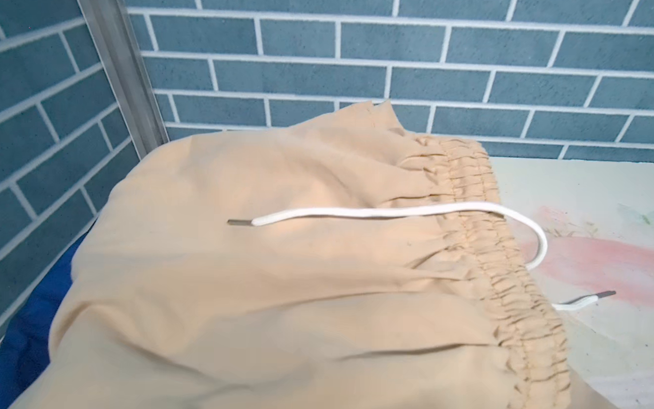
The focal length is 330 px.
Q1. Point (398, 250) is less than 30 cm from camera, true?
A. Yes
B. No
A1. A.

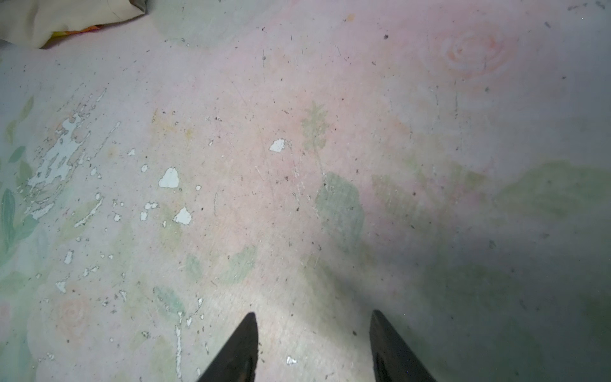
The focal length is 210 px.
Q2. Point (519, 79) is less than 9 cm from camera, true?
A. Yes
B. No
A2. B.

